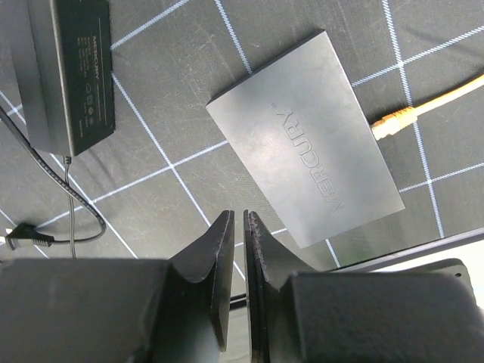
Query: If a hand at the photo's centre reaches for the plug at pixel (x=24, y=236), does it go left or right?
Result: left
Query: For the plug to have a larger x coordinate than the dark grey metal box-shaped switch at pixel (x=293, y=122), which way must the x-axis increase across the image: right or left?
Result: left
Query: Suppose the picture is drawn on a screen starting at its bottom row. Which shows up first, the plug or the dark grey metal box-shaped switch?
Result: the plug
